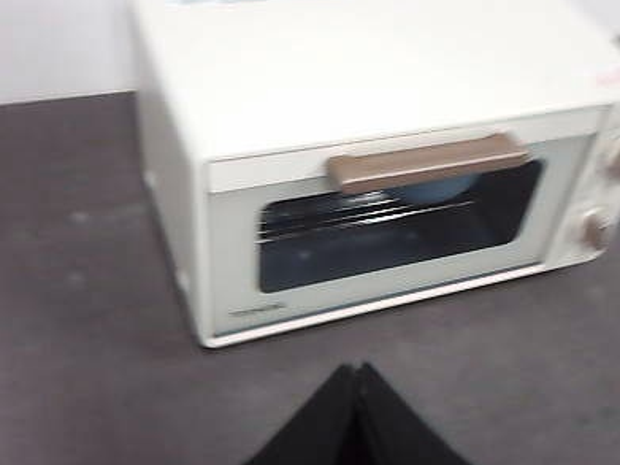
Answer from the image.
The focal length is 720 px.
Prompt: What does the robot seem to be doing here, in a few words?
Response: Possibly approaching the white appliance

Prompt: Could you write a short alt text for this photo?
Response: A white countertop appliance with a brown handle and a dark window sits on a dark surface.

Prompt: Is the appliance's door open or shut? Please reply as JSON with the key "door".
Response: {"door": "shut"}

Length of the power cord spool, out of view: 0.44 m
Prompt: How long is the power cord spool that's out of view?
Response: The power cord spool is 0.44 m long.

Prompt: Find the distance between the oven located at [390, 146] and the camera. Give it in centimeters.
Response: Approx. 44.7 centimeters

